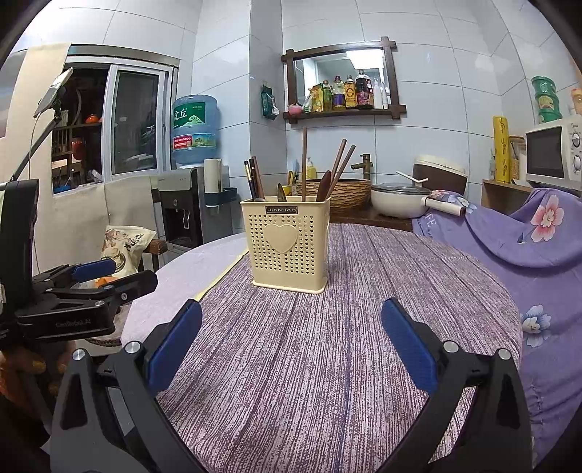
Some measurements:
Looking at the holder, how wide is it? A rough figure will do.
13 centimetres, roughly.
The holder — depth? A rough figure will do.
35 centimetres.
